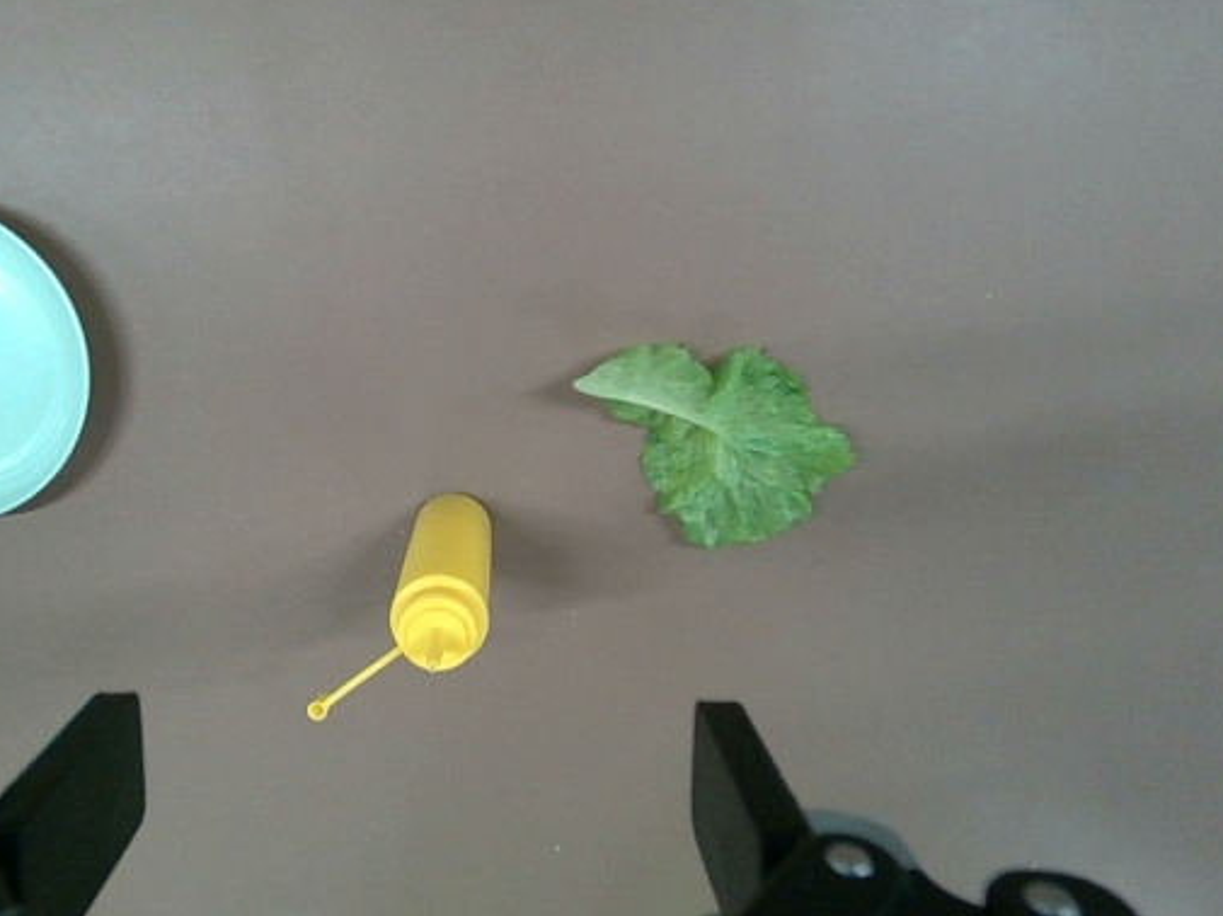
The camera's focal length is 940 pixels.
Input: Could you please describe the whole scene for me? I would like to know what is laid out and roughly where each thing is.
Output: A yellow squeeze bottle with its attached cap open lies left of centre on a plain brown-grey surface, with a green lettuce leaf above it and to the right. Part of a light turquoise dish shows at the left edge. Two black gripper fingers come in from the bottom of the view.
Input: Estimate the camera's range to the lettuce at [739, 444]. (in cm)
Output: 55.1
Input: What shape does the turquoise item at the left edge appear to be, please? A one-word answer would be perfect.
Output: Round
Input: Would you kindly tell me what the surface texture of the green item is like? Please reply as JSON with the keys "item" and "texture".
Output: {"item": "lettuce leaf", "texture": "crinkled and veined"}
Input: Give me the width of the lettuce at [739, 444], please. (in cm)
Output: 10.8
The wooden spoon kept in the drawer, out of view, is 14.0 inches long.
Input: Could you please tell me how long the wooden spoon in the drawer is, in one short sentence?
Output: The wooden spoon in the drawer is 14.0 inches long.
